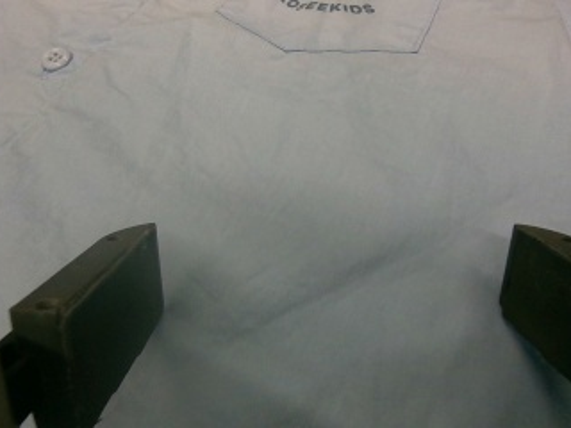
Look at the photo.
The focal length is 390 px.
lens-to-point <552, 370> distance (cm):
8.6
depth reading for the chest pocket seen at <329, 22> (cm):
15.4
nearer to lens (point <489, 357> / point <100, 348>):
point <100, 348>
